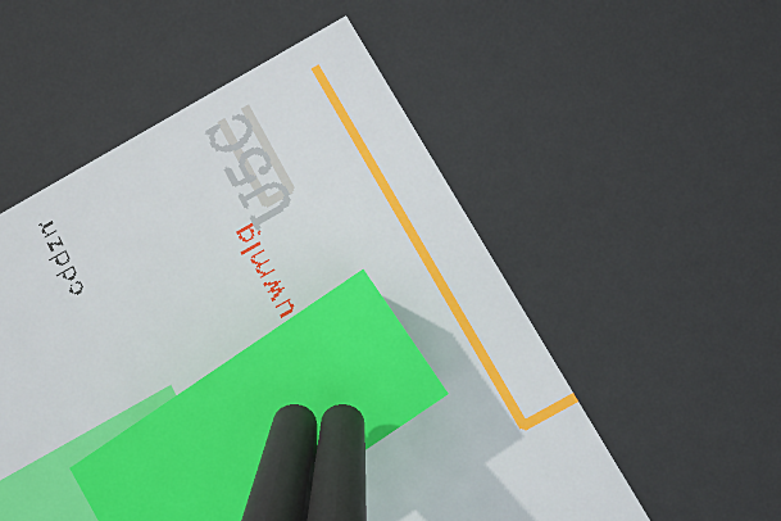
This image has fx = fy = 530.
(1) Gripper needs to face the surface at (7, 9). What's the shift across and up/down?
[1] right: 14.5 cm, up: 13.1 cm [2] left: 14.5 cm, up: 13.1 cm [3] right: 14.5 cm, down: 13.1 cm [4] left: 14.5 cm, down: 13.1 cm
Solution: 2
(2) Hand frame: the surface at (75, 103)'s up/down offset from the tool axis?
[1] down: 9.1 cm [2] up: 9.1 cm
Solution: 2
(3) Fingertips to the block, what's the distance?
[1] 3.3 cm [2] 1.9 cm [3] 5.7 cm [4] 9.7 cm
Solution: 1
